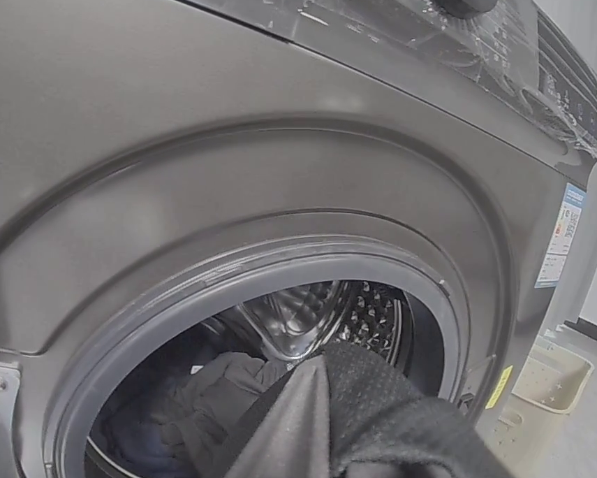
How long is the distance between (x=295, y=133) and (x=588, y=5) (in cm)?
184.2

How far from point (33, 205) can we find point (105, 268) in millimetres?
43

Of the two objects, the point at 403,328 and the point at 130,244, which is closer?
the point at 130,244

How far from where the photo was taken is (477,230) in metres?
0.26

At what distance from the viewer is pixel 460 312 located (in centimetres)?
28.4

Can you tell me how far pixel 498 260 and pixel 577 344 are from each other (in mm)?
2183

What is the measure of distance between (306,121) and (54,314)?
0.15 meters

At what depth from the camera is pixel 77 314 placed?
163 millimetres

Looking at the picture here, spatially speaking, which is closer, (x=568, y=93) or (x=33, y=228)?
(x=33, y=228)

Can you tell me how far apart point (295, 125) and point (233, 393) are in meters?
0.33

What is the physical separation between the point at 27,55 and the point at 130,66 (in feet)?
0.14

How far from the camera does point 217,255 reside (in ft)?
0.60

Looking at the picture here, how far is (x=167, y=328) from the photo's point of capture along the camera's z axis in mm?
177

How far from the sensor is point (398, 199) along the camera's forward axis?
8.63 inches

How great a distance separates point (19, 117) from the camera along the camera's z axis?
116 mm

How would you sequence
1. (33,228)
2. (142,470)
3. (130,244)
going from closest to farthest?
(33,228) → (130,244) → (142,470)

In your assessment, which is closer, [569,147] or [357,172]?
[357,172]

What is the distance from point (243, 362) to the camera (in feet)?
1.70

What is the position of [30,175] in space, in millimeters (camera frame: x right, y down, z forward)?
(-107, -21, 126)

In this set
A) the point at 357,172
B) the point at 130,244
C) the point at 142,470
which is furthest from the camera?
the point at 142,470

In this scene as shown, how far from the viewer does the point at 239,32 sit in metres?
0.14

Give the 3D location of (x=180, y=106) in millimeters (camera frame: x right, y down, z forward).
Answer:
(-49, -53, 139)

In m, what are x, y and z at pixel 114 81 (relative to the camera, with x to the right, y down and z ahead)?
(-0.073, -0.059, 0.125)
